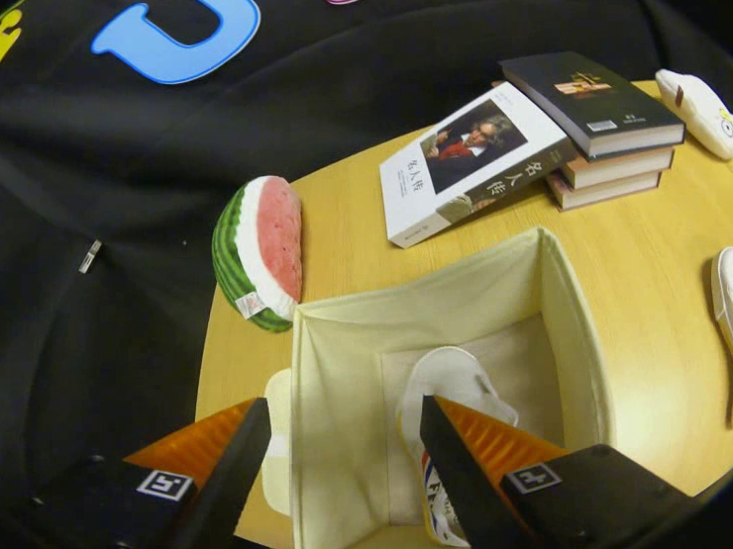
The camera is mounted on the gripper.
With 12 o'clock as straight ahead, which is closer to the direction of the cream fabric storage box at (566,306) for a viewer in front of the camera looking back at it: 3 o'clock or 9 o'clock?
9 o'clock
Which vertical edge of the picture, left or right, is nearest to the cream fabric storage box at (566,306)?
right
